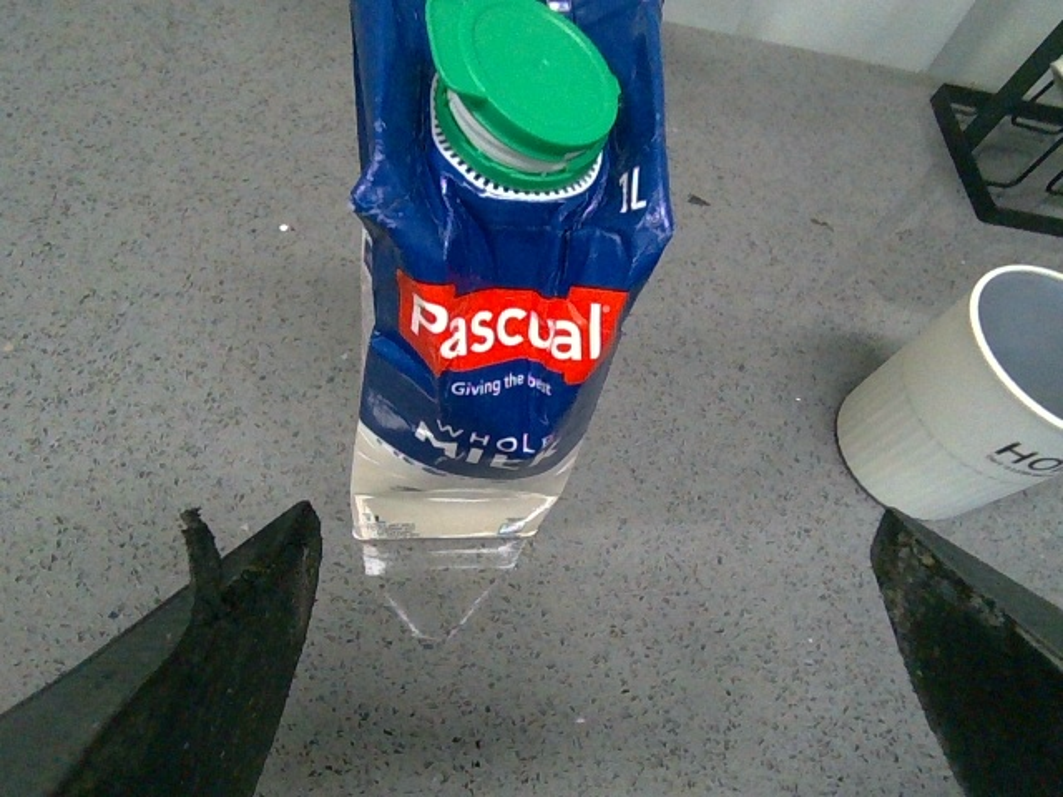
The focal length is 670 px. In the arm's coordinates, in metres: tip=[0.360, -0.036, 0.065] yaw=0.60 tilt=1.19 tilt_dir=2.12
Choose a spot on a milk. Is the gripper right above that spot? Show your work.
Milk: pixel (507, 283)
Going straight down, the gripper lands at: (486, 751)
Offset right in the picture ≈ -0.016 m (measured parallel to the ground, though from here the point appears right of the landing spot)
Offset up in the picture ≈ 0.045 m
Picture right, in the arm's axes = (cos(yaw), sin(yaw)) = (cos(0.60), sin(0.60)) = (0.825, 0.565)
Picture up, in the arm's axes = (-sin(yaw), cos(yaw)) = (-0.565, 0.825)
Move = offset right * picture right + offset up * picture up = -0.016 * (0.825, 0.565) + 0.045 * (-0.565, 0.825) = (-0.039, 0.028) m
New position = tip + move = (0.360, -0.036) + (-0.039, 0.028) = (0.321, -0.008) m
Distance to move = sqrt((-0.039)^2 + 0.028^2) = 0.048 m
Lined up (within 0.02 m)? 0.048 >= 0.02, so no
